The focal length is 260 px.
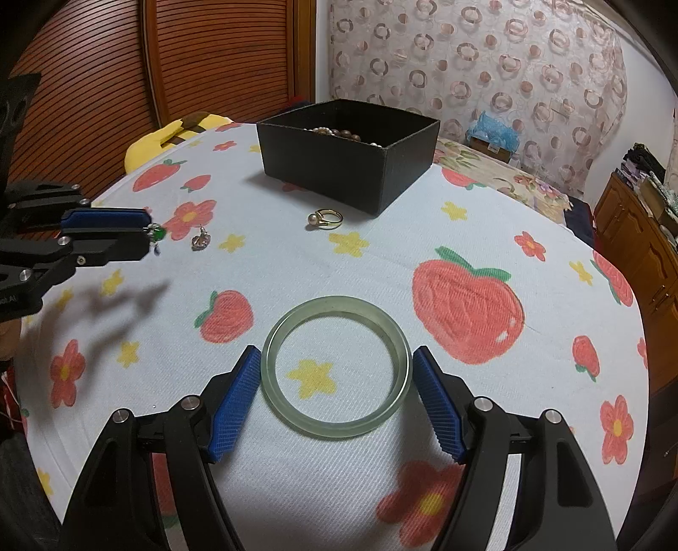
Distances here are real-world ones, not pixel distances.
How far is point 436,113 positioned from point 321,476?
2.140 meters

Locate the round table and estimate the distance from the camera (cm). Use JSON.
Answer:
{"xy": [487, 220], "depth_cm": 19.9}

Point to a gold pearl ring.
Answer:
(324, 218)

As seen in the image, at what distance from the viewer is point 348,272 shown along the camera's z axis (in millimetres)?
159

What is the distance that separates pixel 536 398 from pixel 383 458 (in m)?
0.093

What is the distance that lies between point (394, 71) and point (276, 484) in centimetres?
223.0

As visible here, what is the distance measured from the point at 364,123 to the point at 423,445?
30.4 centimetres

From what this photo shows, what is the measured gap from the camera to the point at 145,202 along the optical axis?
0.730 feet

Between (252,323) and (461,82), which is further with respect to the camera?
(461,82)

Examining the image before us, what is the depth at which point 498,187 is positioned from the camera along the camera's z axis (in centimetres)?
83.4

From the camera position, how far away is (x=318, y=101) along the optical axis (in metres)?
1.934

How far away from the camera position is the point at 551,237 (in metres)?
0.192

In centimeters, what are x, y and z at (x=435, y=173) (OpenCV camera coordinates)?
(10.4, -12.0, 24.7)

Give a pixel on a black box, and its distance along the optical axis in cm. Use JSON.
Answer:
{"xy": [347, 148], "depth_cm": 16.3}

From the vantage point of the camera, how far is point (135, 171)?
287 mm

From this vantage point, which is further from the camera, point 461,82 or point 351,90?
point 351,90

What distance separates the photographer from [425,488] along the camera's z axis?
0.275ft

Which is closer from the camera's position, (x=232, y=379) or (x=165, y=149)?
(x=232, y=379)

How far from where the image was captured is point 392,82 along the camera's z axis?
59.99 inches

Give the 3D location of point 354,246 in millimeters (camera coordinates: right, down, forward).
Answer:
(11, -27, 174)

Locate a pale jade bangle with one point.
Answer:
(335,377)
